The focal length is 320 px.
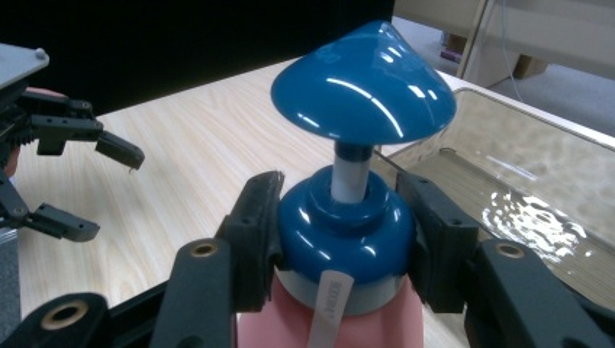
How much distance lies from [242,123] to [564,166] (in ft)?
1.134

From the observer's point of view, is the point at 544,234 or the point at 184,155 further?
the point at 184,155

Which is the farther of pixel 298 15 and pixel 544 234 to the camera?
pixel 298 15

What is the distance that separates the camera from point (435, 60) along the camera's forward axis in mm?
2129

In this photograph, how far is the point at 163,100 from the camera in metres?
0.465

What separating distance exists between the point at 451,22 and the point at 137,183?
172.1cm

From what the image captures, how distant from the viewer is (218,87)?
1.623 feet

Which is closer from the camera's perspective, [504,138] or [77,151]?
[504,138]

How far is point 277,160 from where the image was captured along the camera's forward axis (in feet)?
1.170

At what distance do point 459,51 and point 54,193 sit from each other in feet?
7.715

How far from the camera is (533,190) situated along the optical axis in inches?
11.93

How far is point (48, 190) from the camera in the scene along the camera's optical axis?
1.067 ft

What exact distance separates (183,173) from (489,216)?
1.019 feet

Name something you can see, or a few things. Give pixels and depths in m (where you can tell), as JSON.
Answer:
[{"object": "pump bottle", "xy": [345, 239], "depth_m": 0.066}, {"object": "clear water tub", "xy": [538, 180]}]

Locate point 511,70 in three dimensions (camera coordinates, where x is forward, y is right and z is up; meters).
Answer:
(1.839, 1.200, 0.609)

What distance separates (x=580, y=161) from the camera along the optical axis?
26.2 centimetres

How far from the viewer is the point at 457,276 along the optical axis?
70 mm

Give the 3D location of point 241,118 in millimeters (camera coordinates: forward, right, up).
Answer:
(425, -88, 75)
